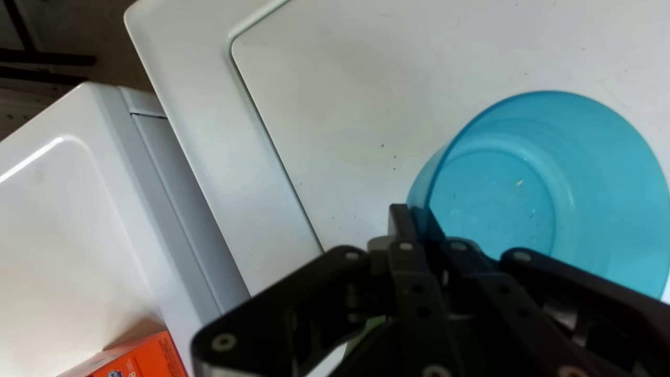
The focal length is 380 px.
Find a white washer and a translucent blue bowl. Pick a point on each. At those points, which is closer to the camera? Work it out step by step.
White washer: at (117, 266), depth ~ 41.3 cm
Translucent blue bowl: at (543, 182), depth ~ 19.6 cm
Depths: 19.6 < 41.3
Closer to the camera: translucent blue bowl
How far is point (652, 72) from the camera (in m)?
0.271
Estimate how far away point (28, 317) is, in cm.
45.6
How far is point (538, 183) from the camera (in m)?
0.196
